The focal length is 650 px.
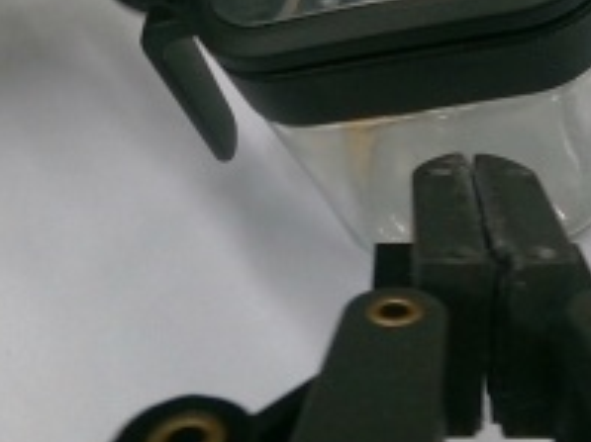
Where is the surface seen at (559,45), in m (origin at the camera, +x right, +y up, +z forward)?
(0.041, 0.027, 0.094)

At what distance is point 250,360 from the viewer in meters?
0.180

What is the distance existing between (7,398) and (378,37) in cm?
16.3

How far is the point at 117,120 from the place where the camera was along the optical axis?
248 millimetres

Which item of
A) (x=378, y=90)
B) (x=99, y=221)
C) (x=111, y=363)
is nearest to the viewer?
(x=378, y=90)

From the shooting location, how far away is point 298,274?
0.611 ft

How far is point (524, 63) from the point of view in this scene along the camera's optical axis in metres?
0.097

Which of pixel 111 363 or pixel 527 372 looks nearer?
pixel 527 372

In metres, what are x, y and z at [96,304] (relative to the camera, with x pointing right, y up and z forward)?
(-0.058, -0.024, 0.210)

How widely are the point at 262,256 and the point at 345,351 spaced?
132 millimetres

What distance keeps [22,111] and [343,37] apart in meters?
0.205

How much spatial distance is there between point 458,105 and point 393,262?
0.090 ft

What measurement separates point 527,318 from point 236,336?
0.405 feet

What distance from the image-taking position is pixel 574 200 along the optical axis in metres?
0.140

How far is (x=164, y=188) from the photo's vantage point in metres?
0.222

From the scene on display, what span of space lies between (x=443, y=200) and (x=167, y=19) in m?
0.100

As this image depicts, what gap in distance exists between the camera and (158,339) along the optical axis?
19.5cm

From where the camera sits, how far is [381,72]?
0.336 ft

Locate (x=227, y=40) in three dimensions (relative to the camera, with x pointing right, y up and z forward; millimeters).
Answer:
(-11, 30, 107)

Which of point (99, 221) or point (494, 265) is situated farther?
point (99, 221)

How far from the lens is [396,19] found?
3.74 inches

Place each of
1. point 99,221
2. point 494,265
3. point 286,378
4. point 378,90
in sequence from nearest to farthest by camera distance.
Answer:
point 494,265
point 378,90
point 286,378
point 99,221
